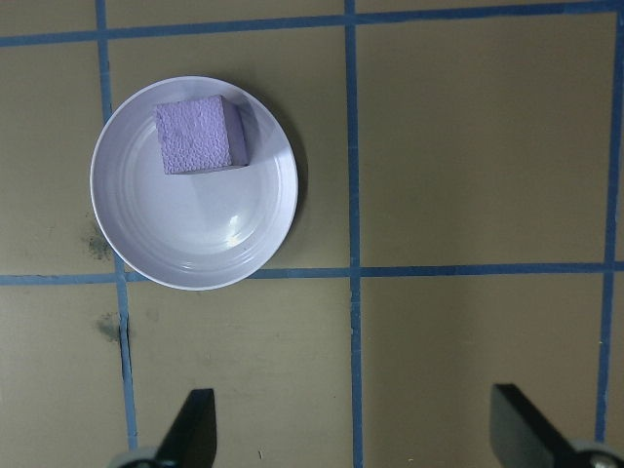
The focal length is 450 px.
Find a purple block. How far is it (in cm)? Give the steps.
Location: (200, 132)
Endpoints: (159, 141), (242, 129)
Size in the image = √((242 - 159)² + (141 - 129)²) = 84 px
Physical size ≈ 7.7 cm
Depth = focal length × physical size / size in the image = 450 × 7.7 / 84 = 41.2 cm
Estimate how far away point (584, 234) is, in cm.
42.7
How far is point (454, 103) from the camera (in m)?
0.42
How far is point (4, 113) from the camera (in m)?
0.46
